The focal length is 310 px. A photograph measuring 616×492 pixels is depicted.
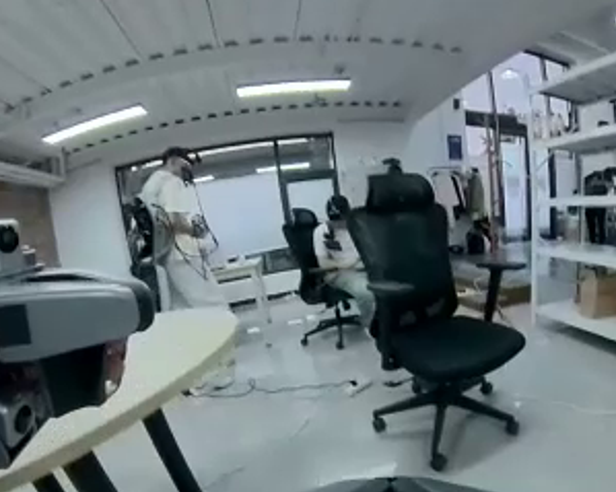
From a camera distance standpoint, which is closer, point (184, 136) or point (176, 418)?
point (176, 418)

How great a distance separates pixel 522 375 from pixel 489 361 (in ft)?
2.75

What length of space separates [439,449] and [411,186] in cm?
122.3

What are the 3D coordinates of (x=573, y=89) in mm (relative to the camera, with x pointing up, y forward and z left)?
(1297, 1753, -1821)

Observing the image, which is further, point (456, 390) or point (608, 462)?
point (456, 390)

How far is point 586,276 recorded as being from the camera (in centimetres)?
162.8

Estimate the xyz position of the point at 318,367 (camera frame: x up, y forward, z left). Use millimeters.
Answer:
(-884, 2201, -51)

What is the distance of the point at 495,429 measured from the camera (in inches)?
42.01

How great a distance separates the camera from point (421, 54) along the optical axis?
3.47m

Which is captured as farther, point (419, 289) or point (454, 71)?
point (454, 71)

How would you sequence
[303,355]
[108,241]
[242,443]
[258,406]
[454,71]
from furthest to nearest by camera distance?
[108,241], [454,71], [303,355], [258,406], [242,443]

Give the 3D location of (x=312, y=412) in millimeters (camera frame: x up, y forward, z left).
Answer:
(-922, 1606, 11)

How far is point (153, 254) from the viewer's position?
2073 millimetres

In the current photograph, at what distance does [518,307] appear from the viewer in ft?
8.48

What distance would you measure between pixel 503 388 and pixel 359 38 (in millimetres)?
3550

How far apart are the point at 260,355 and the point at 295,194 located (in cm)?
334.1

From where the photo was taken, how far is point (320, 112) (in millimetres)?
5214

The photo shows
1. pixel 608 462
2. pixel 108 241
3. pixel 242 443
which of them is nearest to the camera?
pixel 608 462

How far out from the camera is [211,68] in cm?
319.1

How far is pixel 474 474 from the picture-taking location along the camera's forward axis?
859 millimetres

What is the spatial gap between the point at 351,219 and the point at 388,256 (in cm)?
23.4

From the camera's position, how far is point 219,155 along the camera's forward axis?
5.28 metres

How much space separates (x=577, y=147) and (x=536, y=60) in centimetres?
617.3
